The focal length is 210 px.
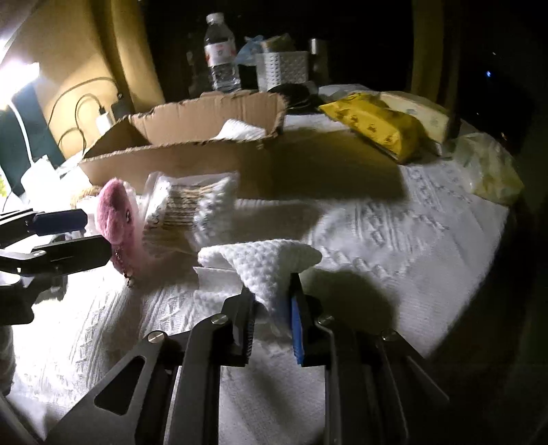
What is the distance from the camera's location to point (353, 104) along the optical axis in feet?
0.813

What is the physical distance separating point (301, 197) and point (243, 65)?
19.16 inches

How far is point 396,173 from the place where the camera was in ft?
0.719

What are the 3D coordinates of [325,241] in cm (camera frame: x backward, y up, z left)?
(-16.3, -1.4, -4.3)

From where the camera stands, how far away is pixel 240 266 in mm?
104

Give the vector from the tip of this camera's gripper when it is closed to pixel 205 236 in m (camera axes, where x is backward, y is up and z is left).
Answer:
(-0.011, 0.028, 0.047)

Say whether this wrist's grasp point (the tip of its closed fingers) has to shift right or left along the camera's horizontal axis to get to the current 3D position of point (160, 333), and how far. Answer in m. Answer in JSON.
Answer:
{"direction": "left", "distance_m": 0.042}

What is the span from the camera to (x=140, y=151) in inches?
6.16

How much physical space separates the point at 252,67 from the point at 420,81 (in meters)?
0.545

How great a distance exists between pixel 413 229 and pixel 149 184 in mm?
247

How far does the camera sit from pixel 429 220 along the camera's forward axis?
0.168m

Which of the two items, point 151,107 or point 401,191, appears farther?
point 151,107

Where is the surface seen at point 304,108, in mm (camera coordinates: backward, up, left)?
(-340, 209, -60)

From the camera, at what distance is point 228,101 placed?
23.6 centimetres

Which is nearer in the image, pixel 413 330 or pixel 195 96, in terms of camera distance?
pixel 413 330

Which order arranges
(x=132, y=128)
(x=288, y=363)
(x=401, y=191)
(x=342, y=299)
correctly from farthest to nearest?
(x=132, y=128) > (x=401, y=191) > (x=342, y=299) > (x=288, y=363)

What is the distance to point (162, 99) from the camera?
391mm

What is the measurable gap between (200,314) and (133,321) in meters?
0.058

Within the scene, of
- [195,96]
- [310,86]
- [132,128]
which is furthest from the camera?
[195,96]

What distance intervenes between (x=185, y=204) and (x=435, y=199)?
25.6 cm

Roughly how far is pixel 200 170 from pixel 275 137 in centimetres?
7.1

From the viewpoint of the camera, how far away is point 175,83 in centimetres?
41.0

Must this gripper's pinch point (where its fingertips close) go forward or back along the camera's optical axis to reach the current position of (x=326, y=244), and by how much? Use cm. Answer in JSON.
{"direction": "forward", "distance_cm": 3.3}

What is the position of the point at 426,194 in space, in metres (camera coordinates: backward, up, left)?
(-0.193, 0.033, -0.177)

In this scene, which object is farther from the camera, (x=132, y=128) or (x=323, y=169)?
(x=132, y=128)

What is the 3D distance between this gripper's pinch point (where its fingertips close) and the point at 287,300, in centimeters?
3.0

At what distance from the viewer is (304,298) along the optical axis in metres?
0.094
